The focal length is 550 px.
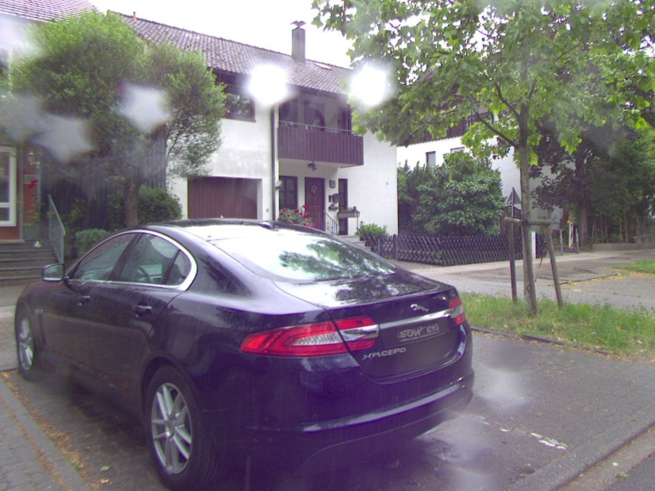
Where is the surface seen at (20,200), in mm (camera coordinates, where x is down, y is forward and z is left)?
(-1023, 12785, 7118)

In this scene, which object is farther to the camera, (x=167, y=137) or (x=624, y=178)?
(x=624, y=178)

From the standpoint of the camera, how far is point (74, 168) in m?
11.5

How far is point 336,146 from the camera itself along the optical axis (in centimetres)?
1869

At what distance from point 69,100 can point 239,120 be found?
6.82 meters

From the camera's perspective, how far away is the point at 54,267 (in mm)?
4438

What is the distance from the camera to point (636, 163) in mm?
25283

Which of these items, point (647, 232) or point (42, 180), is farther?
point (647, 232)

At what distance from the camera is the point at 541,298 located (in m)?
9.47

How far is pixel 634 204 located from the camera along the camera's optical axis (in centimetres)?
2695

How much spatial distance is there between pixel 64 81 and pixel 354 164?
450 inches

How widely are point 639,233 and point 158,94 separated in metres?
24.4

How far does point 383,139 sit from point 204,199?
839 centimetres

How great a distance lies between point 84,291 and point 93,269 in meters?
0.37

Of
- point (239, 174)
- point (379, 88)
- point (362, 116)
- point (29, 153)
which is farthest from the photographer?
point (239, 174)

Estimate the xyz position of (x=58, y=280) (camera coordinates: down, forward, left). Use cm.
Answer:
(28, 465, 225)

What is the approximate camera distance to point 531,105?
759cm

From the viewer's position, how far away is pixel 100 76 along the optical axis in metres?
10.5

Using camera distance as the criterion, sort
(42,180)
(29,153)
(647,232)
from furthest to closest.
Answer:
1. (647,232)
2. (42,180)
3. (29,153)

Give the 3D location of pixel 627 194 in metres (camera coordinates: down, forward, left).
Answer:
(-2.22, 24.45, -13.66)

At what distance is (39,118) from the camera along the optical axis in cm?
1053

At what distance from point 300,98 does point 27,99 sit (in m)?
10.6

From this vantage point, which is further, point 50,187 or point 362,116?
point 50,187
